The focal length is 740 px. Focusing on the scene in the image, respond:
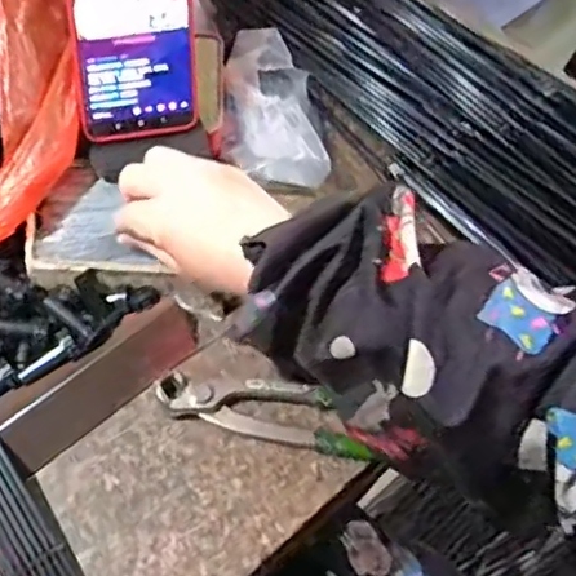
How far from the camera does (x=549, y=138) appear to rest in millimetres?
539

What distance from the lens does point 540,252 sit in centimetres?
52.4

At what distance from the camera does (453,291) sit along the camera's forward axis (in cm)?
37.7

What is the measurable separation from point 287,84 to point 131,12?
16.0 centimetres

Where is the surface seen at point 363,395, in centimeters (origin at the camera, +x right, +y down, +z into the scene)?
(3.8, 5.5, 41.9)

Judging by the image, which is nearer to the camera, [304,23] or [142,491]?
[142,491]

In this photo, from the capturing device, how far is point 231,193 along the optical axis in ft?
1.354

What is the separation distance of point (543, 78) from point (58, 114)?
1.132 ft

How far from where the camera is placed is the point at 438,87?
552mm

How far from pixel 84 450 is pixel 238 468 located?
0.089 metres

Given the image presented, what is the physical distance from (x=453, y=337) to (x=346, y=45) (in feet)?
0.939

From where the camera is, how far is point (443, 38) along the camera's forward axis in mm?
559

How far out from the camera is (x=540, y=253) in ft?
1.722

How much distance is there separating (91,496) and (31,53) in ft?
0.852

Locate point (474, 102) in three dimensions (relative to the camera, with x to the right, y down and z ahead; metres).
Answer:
(0.131, -0.135, 0.546)

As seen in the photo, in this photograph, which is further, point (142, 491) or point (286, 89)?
point (286, 89)

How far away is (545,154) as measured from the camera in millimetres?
538

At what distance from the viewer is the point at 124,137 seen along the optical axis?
46.6 centimetres

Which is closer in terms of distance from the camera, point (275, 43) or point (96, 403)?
point (96, 403)

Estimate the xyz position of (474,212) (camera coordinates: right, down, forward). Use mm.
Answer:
(126, -55, 538)

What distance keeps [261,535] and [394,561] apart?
220mm
